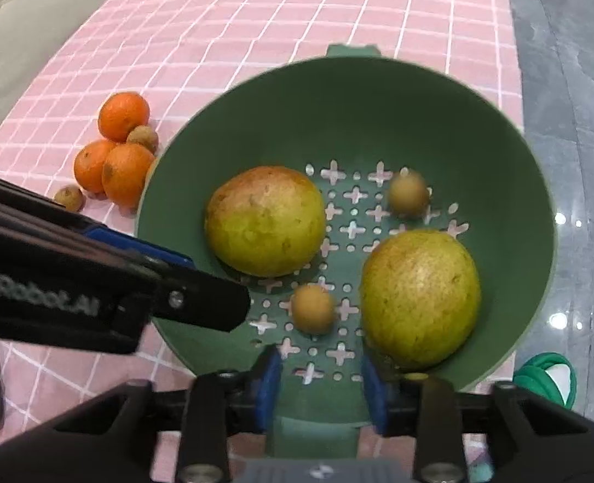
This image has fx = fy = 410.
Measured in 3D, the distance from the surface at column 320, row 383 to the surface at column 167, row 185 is 136mm.
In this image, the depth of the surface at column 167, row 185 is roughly 211mm.
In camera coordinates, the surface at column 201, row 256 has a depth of 232mm.
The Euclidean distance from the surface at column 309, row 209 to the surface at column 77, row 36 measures 525mm.
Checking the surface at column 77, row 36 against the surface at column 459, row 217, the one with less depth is the surface at column 459, row 217.
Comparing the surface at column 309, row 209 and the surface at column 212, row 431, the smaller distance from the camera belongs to the surface at column 212, row 431.
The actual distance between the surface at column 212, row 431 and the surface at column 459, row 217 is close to 212mm.
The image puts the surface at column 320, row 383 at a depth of 217mm.
